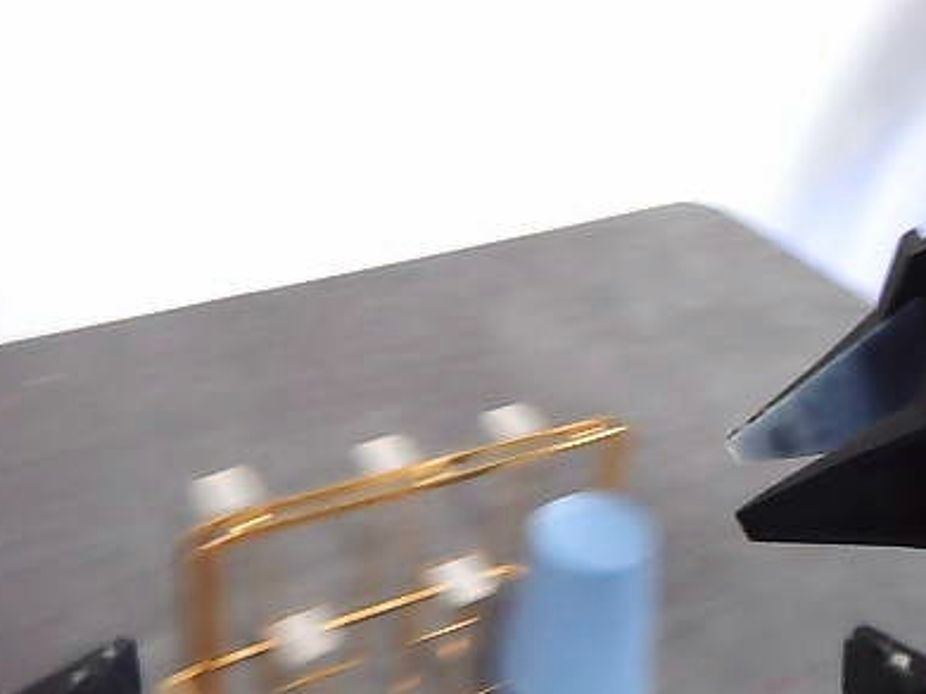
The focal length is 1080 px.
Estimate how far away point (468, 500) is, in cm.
74.4
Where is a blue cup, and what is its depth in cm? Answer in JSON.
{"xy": [580, 626], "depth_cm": 53.1}
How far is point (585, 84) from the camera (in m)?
1.003
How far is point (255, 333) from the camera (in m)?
0.863
